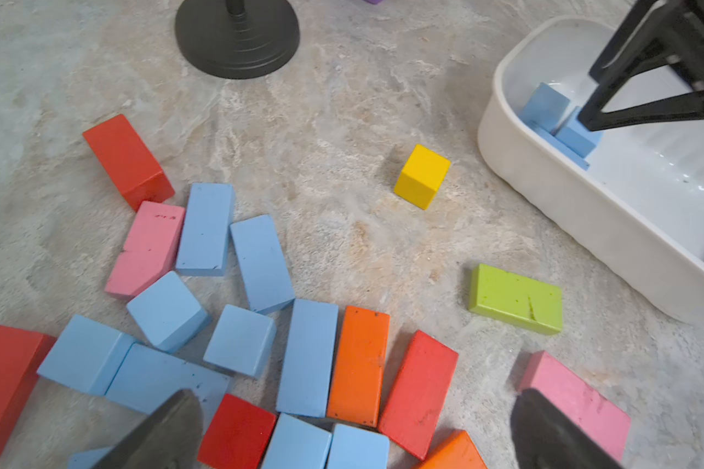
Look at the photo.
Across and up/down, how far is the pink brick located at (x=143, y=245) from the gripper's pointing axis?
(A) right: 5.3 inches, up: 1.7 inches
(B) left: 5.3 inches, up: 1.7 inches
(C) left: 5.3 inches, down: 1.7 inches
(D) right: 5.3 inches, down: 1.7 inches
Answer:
(C) left: 5.3 inches, down: 1.7 inches
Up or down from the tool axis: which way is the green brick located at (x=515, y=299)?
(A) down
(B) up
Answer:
(A) down
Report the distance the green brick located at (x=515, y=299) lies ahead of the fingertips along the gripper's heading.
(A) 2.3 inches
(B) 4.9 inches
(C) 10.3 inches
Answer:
(B) 4.9 inches
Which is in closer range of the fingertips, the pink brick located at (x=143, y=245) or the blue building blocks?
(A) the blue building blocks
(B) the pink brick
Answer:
(A) the blue building blocks
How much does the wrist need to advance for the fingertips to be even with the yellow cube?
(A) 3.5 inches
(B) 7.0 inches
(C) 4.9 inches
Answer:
(B) 7.0 inches
